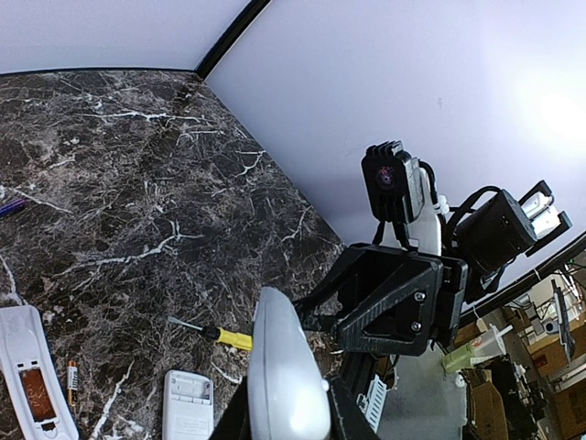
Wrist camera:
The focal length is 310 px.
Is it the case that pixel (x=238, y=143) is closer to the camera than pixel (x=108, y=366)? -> no
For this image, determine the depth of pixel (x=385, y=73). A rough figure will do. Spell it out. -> twenty-six inches
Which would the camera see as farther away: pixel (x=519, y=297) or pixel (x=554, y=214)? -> pixel (x=519, y=297)
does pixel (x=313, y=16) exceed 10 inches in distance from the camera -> yes
